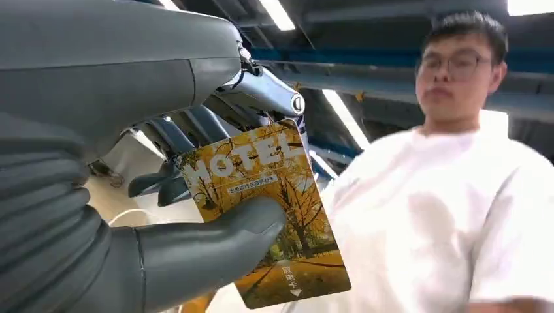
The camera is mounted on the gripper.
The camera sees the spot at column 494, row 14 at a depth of 5.7 ft.
